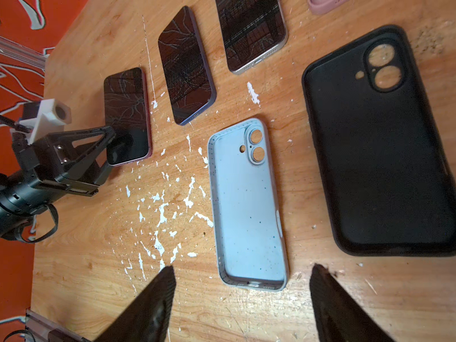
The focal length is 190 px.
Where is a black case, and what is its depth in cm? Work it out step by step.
Location: (394, 205)
Edge pixels: (342, 47), (409, 255)
Size in pixels = √((409 - 342)² + (255 - 47)²) = 219 px
Real size ≈ 15.2 cm
Distance from the camera = focal length · real size / size in pixels = 190 · 15.2 / 219 = 13.2 cm
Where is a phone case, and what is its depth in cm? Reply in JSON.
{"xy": [252, 257], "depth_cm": 18.9}
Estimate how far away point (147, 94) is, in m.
0.313
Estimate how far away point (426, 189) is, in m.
0.124
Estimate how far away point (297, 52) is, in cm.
18.5
